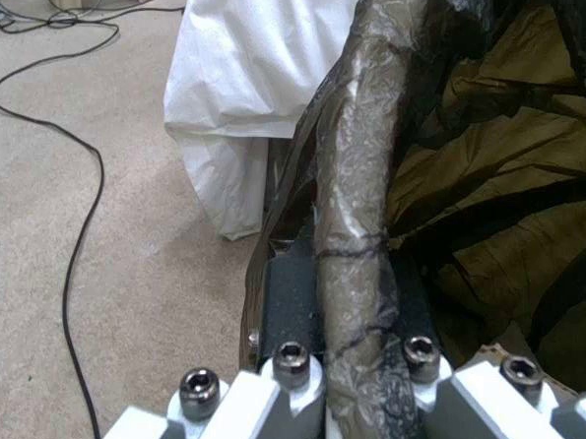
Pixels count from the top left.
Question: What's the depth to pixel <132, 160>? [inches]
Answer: About 37 inches.

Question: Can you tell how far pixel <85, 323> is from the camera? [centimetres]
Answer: About 64 centimetres from the camera.

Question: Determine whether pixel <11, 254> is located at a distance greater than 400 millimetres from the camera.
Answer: Yes.

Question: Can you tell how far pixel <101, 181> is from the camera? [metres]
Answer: Looks like 0.88 metres.

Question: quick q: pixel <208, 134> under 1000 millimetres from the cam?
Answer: Yes.

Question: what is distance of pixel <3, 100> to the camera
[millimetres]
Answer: Maybe 1129 millimetres.

